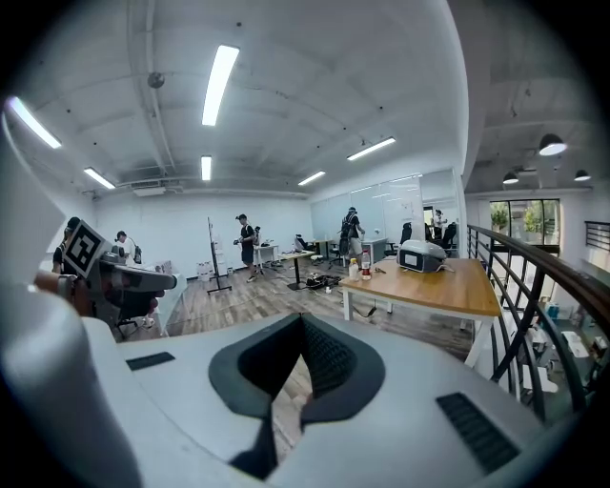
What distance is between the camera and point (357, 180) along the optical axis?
4439 mm

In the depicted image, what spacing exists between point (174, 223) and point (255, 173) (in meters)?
3.239

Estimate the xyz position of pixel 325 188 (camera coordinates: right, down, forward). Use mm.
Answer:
(822, -2184, 5635)

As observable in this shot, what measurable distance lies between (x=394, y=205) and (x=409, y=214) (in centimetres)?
51.1

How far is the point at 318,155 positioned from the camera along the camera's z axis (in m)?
4.252

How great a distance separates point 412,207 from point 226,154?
17.722 feet

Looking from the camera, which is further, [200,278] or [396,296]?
[200,278]

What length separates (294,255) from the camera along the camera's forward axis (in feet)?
8.749

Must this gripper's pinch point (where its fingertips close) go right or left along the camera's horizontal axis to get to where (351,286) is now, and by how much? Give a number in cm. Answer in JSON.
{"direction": "right", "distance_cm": 34.2}

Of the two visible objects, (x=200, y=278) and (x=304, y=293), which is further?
(x=200, y=278)

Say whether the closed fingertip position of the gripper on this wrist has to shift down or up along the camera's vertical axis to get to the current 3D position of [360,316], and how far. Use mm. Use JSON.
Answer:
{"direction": "down", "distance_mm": 927}

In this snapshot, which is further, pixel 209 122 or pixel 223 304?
pixel 223 304

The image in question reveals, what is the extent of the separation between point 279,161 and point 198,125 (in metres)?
2.839

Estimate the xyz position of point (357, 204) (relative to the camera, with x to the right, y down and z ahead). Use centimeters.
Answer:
(174.3, -124.3, 454.7)

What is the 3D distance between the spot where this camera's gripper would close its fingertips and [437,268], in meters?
1.309

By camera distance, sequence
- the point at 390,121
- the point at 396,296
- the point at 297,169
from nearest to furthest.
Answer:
1. the point at 396,296
2. the point at 390,121
3. the point at 297,169

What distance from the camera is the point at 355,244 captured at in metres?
3.439

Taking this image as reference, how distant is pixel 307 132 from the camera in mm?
3323

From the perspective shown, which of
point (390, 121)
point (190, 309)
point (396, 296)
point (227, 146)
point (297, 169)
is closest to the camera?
point (396, 296)

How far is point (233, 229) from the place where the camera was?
4760mm

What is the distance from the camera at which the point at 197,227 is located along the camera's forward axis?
413.0 cm

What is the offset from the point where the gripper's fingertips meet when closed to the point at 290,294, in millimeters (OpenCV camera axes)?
(-284, 957, 2584)

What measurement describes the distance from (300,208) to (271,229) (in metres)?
1.689

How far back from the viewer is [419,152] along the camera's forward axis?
2.716 metres

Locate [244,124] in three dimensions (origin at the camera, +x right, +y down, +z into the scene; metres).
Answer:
(-1.386, -2.683, 2.612)

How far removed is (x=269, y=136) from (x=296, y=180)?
2526 millimetres

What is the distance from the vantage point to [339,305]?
2.072 meters
